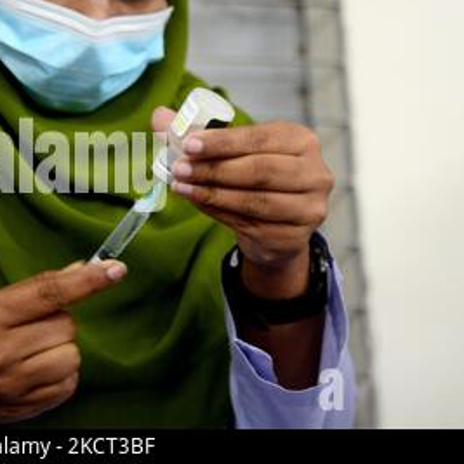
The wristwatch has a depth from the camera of 93.1 cm.
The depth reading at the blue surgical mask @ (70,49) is 100.8 cm.
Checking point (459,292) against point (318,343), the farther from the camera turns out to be point (459,292).
